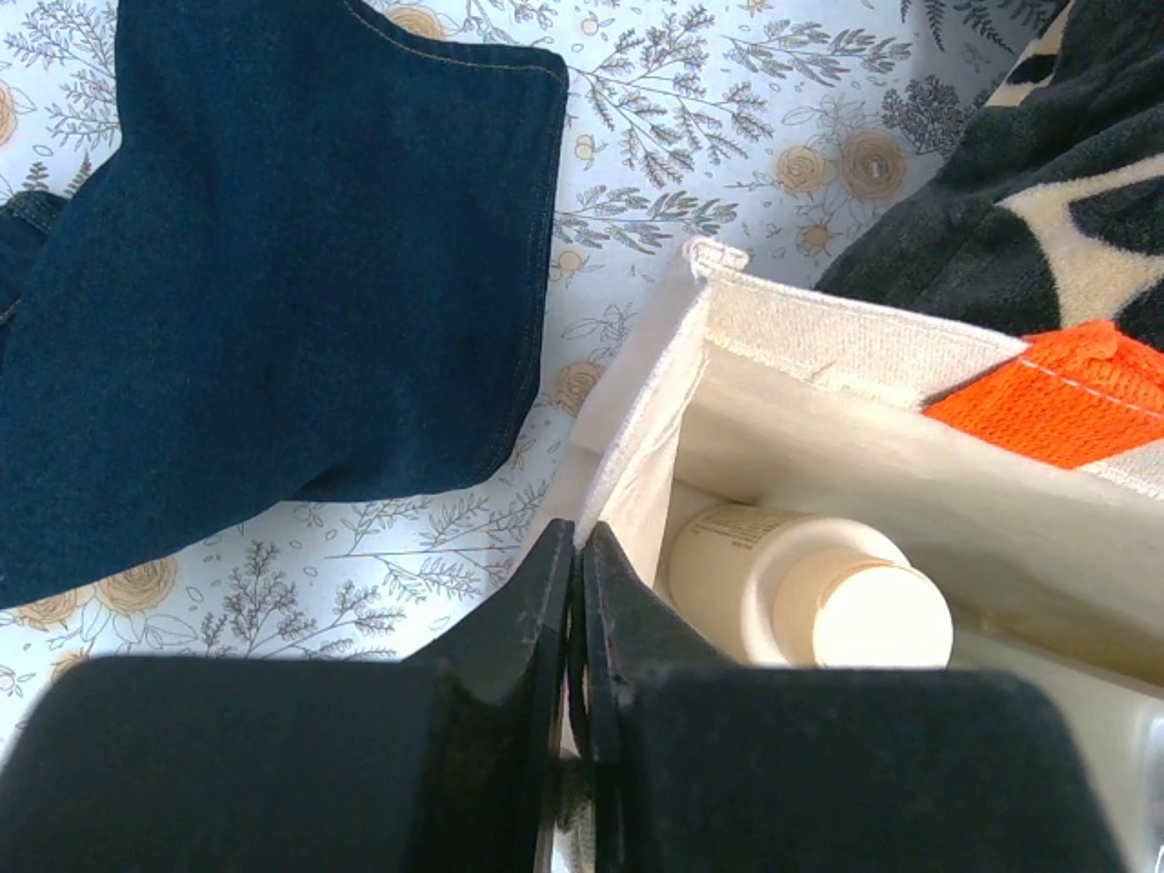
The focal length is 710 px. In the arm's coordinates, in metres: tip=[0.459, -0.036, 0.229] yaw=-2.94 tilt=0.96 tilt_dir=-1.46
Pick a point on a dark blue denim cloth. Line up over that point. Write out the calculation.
Dark blue denim cloth: pixel (284, 301)
Where the gripper would land: (522, 518)
Error right in the image ≈ -0.097 m
Error up in the image ≈ 0.085 m
Image right, in the arm's axes = (cos(yaw), sin(yaw)) = (cos(-2.94), sin(-2.94)) = (-0.980, -0.200)
Image up, in the arm's axes = (-sin(yaw), cos(yaw)) = (0.200, -0.980)
Move = error right · image right + error up · image up = -0.097 · (-0.980, -0.200) + 0.085 · (0.200, -0.980) = (0.112, -0.064) m
Goal = tip + move = (0.459, -0.036) + (0.112, -0.064) = (0.571, -0.100) m
Distance to move = √(0.112² + (-0.064)²) = 0.129 m
Lined up already (within 0.02 m)? 0.129 ≥ 0.02, so no
